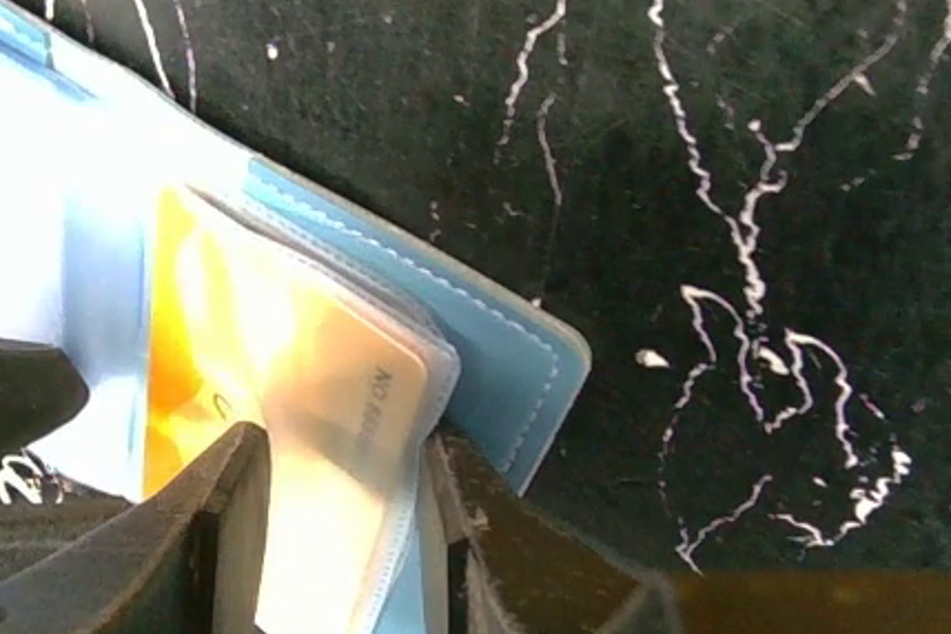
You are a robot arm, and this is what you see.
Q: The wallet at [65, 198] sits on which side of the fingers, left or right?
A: The wallet at [65, 198]? left.
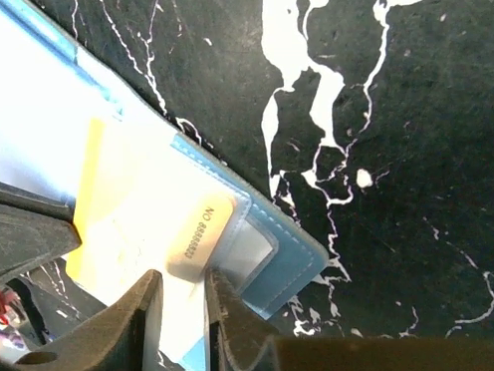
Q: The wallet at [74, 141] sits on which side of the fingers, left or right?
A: The wallet at [74, 141]? left.
